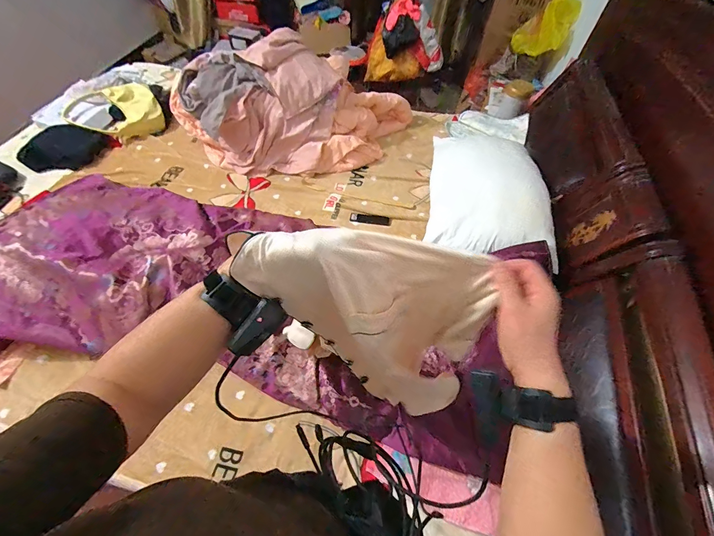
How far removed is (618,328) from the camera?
0.768 meters

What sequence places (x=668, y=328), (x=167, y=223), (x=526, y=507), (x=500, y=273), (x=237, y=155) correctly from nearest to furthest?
(x=526, y=507), (x=500, y=273), (x=668, y=328), (x=167, y=223), (x=237, y=155)

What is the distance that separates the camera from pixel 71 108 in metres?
1.428

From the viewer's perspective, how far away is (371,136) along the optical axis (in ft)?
4.748

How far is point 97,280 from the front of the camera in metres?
0.931

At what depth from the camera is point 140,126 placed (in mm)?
1470

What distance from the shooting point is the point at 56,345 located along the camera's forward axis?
0.934m

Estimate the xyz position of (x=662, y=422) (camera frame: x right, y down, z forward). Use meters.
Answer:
(0.580, 0.292, 0.623)

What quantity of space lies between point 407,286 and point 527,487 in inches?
8.90

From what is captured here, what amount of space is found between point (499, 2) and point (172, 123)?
1.995 meters

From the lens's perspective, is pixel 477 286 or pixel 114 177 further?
pixel 114 177

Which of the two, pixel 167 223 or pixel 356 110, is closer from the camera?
pixel 167 223

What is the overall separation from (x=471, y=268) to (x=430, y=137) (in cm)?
126.4

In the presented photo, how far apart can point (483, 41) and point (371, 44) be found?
73.8 centimetres

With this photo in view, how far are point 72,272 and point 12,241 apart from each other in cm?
23.1

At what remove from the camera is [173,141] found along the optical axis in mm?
1497

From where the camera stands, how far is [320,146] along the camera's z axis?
52.35 inches

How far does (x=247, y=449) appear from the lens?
82.2cm

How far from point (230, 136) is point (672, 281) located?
1424 millimetres

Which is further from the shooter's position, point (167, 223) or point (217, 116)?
point (217, 116)

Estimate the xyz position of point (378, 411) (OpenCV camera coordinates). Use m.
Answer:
(0.054, 0.362, 0.827)

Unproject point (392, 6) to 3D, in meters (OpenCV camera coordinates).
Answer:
(0.212, -1.566, 1.966)

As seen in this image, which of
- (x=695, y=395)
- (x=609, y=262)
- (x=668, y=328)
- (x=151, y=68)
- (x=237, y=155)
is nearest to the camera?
(x=695, y=395)
